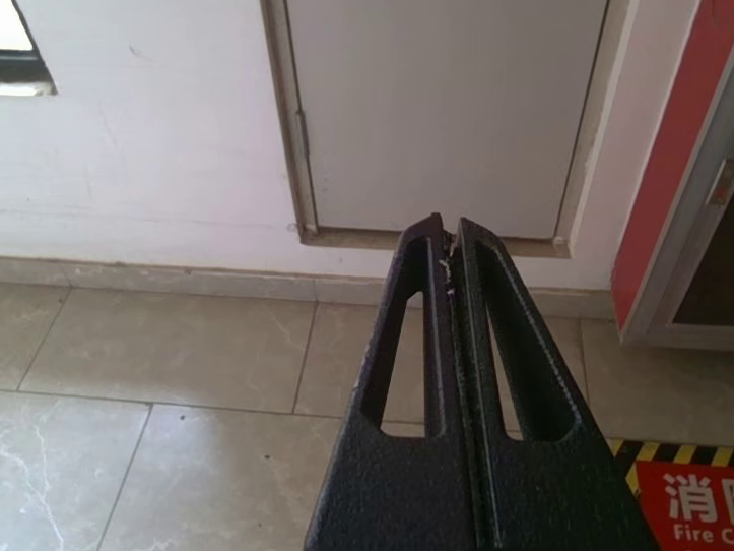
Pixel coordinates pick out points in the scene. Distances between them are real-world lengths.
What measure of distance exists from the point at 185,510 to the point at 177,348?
36.1 centimetres

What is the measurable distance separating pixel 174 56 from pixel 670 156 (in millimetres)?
806

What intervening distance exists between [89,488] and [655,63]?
1217 millimetres

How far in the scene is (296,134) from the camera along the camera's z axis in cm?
120.6

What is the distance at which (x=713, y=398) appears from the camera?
50.46 inches

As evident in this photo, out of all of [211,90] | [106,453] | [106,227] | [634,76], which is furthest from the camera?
[106,227]

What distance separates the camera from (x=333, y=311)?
4.834ft

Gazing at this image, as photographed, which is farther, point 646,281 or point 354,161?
point 354,161

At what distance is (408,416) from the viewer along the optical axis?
131.9cm

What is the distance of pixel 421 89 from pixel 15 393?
101.7 cm

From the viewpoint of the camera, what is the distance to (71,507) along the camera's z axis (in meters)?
1.21

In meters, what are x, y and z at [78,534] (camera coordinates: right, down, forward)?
(-0.508, 0.454, 1.177)

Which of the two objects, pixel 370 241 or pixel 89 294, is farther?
pixel 89 294

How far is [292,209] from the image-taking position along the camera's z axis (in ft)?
4.28

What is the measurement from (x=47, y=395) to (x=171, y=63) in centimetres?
73.1

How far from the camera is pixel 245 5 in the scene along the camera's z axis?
1001mm

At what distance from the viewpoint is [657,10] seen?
928mm

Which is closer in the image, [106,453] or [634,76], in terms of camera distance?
[634,76]

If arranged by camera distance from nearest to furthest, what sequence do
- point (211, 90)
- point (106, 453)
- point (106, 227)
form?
point (211, 90) < point (106, 453) < point (106, 227)

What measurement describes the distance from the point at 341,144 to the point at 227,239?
345 mm

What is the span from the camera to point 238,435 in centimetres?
128.9

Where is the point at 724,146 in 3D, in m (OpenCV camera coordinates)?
(0.487, -0.176, 0.875)

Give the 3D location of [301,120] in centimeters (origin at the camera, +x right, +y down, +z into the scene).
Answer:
(-11.9, -28.1, 118.3)
